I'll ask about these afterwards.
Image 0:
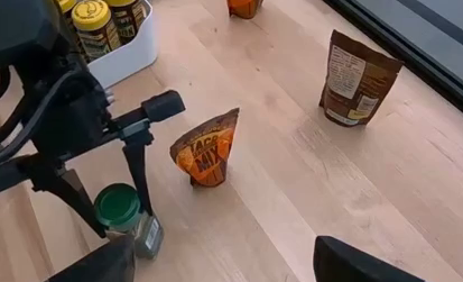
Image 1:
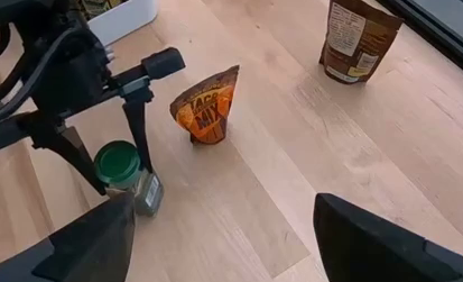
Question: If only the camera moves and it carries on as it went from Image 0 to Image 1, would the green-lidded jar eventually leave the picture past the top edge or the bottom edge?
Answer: the top edge

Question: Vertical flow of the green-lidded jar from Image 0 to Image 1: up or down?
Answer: up

